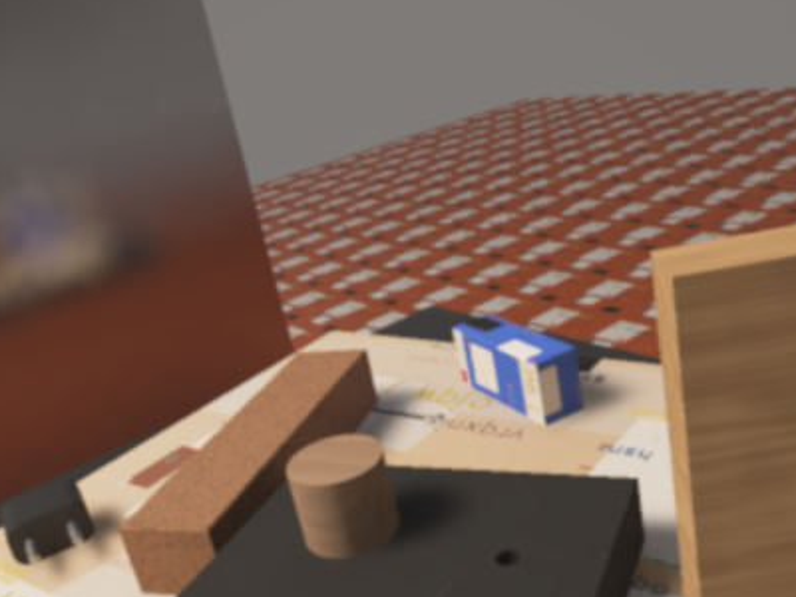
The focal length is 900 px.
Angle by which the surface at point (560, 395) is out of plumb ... 0°
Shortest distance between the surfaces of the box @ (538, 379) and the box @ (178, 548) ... 0.049 m
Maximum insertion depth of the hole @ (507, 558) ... 0.005 m
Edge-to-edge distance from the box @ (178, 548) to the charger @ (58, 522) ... 0.043 m
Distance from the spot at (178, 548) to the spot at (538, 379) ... 0.182 m
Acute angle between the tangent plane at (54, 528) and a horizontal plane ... 90°
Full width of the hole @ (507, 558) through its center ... 0.009 m
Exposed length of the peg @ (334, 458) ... 0.031 m
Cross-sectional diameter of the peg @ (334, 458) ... 0.036 m
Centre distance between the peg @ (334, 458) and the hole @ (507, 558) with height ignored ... 0.065 m
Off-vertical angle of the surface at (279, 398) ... 90°
